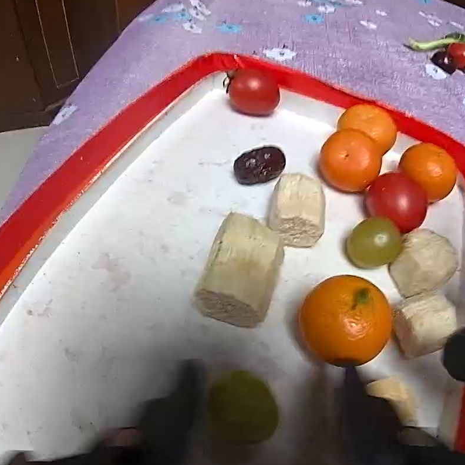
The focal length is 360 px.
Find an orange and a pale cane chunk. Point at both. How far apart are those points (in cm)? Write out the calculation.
Orange: pixel (344, 317), depth ~ 12.0 cm
Pale cane chunk: pixel (243, 265), depth ~ 12.8 cm
Gap across the image ~ 3.9 cm
Depth gap = 12.8 - 12.0 = 0.8 cm
Total distance = sqrt(gap across the image**2 + depth gap**2) = sqrt(3.9**2 + 0.8**2) = 4.0 cm
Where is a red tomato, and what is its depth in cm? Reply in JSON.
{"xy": [396, 198], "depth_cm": 16.2}
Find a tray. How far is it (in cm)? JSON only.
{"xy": [73, 320], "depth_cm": 13.4}
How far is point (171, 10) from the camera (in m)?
0.29
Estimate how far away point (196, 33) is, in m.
0.28
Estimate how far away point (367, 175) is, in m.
0.18
